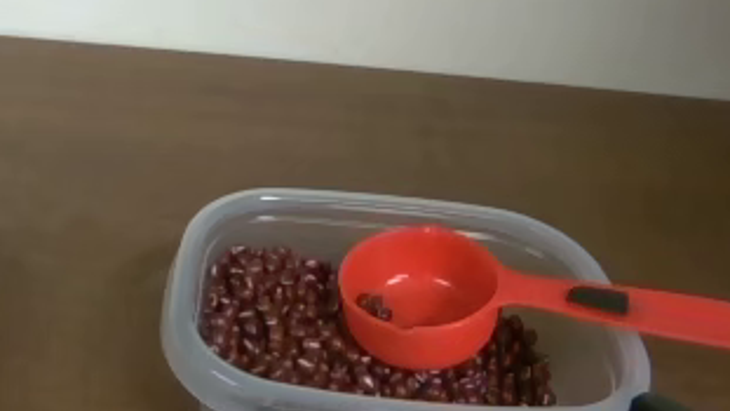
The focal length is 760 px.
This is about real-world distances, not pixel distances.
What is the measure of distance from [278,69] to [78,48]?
16.0 cm

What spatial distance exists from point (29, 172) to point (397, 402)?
288mm

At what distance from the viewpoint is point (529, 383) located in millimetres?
282

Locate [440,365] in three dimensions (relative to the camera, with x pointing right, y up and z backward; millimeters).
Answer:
(25, -54, -274)

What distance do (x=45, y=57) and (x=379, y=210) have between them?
358mm

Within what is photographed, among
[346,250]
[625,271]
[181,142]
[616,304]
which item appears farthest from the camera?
[181,142]

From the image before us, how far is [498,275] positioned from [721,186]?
12.53 inches

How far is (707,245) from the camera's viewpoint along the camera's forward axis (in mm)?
476

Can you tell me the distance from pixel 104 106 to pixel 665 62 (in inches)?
17.76

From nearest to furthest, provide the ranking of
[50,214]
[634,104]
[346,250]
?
[346,250] → [50,214] → [634,104]

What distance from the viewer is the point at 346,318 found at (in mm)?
282

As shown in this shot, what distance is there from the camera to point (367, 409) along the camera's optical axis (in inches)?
9.01

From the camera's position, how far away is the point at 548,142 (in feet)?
1.827

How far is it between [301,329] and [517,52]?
0.426 m

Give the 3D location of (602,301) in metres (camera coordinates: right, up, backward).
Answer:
(0.077, -0.031, -0.270)

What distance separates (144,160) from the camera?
45.2 centimetres

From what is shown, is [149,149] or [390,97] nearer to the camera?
[149,149]

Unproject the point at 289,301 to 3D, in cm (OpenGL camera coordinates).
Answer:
(-2.9, -3.5, -28.4)

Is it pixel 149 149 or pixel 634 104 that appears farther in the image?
pixel 634 104

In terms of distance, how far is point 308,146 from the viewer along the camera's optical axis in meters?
0.498

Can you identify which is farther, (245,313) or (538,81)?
(538,81)

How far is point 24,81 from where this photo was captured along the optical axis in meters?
0.516

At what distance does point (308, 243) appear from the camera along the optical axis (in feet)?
1.044
